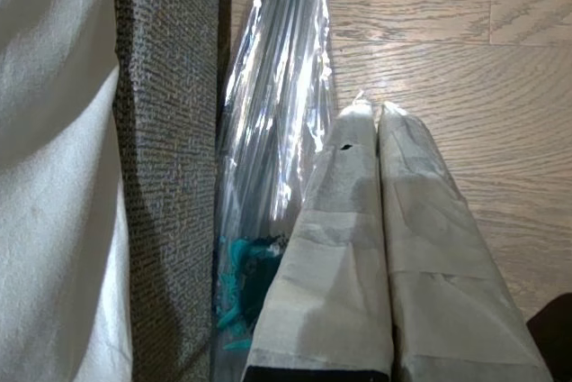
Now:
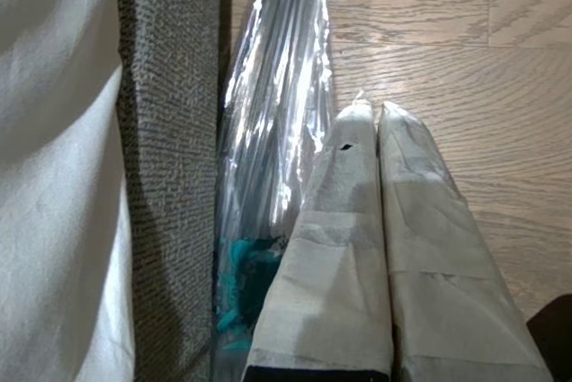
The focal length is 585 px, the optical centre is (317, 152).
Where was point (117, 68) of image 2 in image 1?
[114, 69]
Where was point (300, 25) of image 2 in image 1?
[300, 23]
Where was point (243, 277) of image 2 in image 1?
[243, 277]
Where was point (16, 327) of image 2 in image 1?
[10, 334]
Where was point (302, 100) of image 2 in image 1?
[302, 98]
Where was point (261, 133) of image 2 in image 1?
[261, 132]
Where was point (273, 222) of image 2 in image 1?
[273, 221]
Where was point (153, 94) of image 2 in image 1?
[151, 94]
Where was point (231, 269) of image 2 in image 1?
[231, 269]
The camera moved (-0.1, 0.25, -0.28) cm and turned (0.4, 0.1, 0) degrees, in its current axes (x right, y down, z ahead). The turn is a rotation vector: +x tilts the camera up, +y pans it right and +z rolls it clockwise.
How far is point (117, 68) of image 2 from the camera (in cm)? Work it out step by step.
In image 1: (114, 69)
Lens distortion: small
With the camera's turn undone = (114, 69) rotated by (-0.4, -0.1, 0) degrees = (113, 73)
Disparity in y = 73 - 68 = 5 px, too small to triangulate
Depth ≈ 26.6 cm
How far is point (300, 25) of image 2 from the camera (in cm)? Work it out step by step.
In image 1: (300, 23)
Lens distortion: small
With the camera's turn undone = (300, 23) rotated by (-0.4, -0.1, 0) degrees = (299, 27)
Disparity in y = 27 - 25 = 2 px, too small to triangulate
Depth ≈ 57.5 cm
